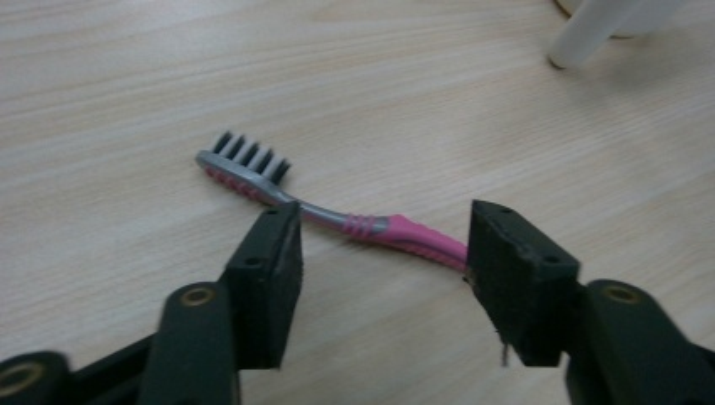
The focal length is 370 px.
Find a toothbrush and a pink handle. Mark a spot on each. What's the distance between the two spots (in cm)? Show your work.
Toothbrush: pixel (240, 162), depth ≈ 13.3 cm
Pink handle: pixel (405, 235), depth ≈ 12.9 cm
Offset across the image ≈ 6.5 cm
Depth offset = 13.3 - 12.9 = 0.4 cm
Straight-line distance = sqrt(offset across the image^2 + depth offset^2) = sqrt(6.5^2 + 0.4^2) = 6.5 cm
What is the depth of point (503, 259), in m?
0.08
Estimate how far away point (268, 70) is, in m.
0.16
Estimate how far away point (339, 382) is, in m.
0.12
